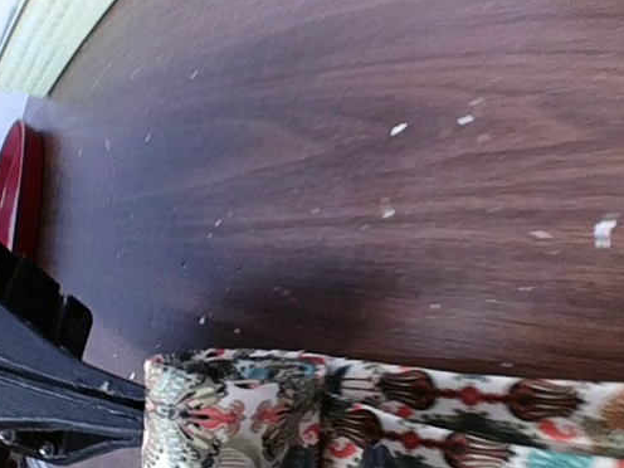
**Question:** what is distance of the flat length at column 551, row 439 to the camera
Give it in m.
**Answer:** The depth is 0.078m.

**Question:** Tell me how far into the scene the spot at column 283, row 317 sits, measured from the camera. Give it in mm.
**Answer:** The depth is 144mm.

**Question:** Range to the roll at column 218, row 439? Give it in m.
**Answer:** The depth is 0.084m.

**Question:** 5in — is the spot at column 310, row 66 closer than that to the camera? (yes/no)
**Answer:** no

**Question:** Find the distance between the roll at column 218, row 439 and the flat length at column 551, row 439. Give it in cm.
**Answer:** 7.5cm or so.

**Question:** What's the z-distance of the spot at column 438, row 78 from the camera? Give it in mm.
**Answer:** Estimated at 119mm.

